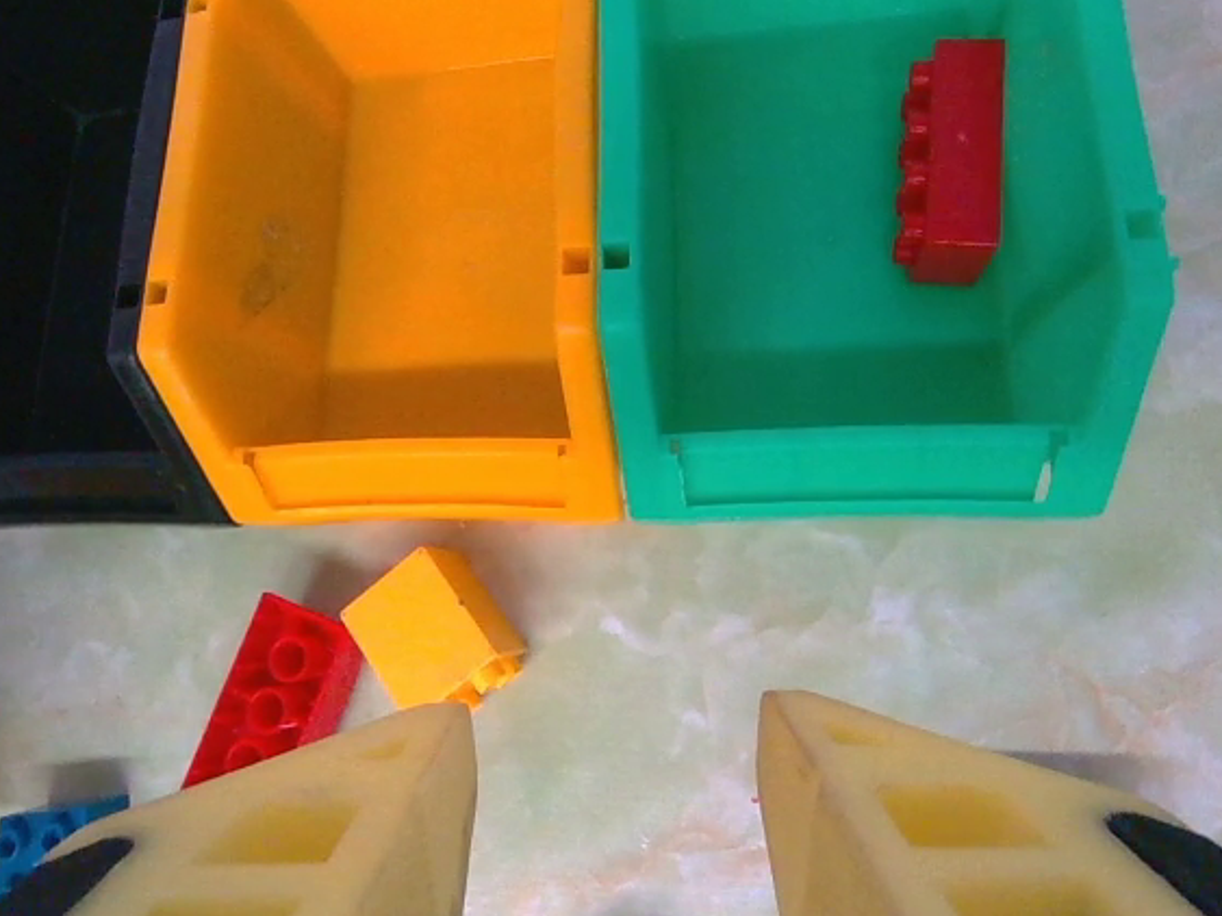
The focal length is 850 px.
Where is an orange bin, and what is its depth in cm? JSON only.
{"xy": [422, 209], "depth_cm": 29.9}
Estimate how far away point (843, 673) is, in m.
0.241
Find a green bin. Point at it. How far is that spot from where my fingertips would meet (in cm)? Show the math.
Where the fingertips would meet: pixel (614, 736), depth ≈ 9.3 cm
Green bin: pixel (854, 472), depth ≈ 21.5 cm
Ahead = object depth - fingertip depth = 21.5 - 9.3 = 12.2 cm
Right of the fingertips ≈ 6.3 cm
Down from the fingertips ≈ -1.9 cm
Straight-line distance = √(ahead² + right² + down²) = √(12.2² + 6.3² + (-1.9)²) = 13.9 cm
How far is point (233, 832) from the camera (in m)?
0.068
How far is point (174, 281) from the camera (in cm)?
22.1
